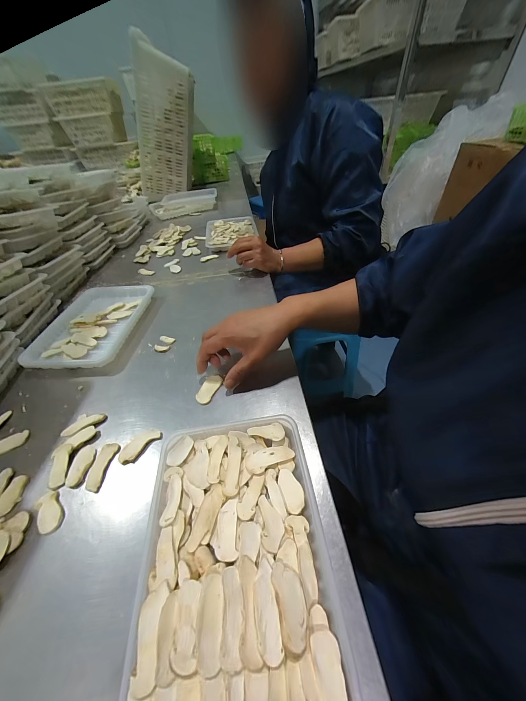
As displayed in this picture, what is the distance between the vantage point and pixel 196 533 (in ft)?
0.75

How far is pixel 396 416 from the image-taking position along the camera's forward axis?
242 mm

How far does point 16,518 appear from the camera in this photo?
10.32 inches

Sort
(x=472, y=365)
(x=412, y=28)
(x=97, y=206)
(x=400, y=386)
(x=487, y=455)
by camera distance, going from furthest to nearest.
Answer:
(x=412, y=28), (x=97, y=206), (x=400, y=386), (x=472, y=365), (x=487, y=455)

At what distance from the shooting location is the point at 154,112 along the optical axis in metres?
1.01

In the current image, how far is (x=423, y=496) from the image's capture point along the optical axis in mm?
199

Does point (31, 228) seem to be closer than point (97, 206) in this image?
Yes

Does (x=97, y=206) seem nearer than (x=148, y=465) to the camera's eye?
No

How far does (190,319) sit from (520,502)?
1.610 feet

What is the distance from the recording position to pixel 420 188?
125.5cm

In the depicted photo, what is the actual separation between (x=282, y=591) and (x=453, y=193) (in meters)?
1.54

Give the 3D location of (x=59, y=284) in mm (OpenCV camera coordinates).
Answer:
(-474, -154, 572)

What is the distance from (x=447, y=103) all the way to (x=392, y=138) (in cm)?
56.3

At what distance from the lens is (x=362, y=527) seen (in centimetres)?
31.3

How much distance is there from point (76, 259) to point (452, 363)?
2.645ft

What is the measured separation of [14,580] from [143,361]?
0.918 feet

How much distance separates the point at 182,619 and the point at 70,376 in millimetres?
387

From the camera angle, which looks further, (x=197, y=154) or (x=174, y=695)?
(x=197, y=154)

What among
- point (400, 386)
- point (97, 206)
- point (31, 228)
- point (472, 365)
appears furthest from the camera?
point (97, 206)

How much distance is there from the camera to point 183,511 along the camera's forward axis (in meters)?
0.25

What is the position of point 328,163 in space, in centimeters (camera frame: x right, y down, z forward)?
(14.7, -42.1, 55.1)

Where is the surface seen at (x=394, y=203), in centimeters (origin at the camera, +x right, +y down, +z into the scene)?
(74.2, -83.1, 138.4)

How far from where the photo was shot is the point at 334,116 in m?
0.52
